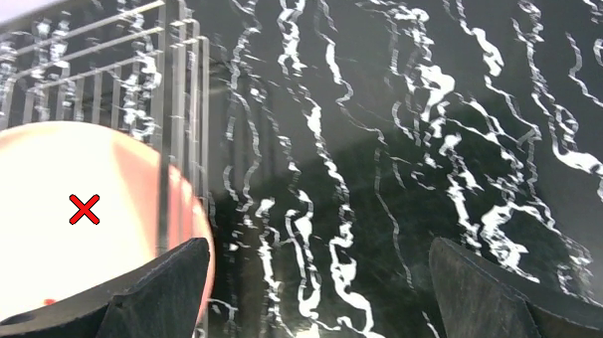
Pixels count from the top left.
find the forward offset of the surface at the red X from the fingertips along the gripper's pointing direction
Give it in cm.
about 10.8 cm
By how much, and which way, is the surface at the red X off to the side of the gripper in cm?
18.4 cm left
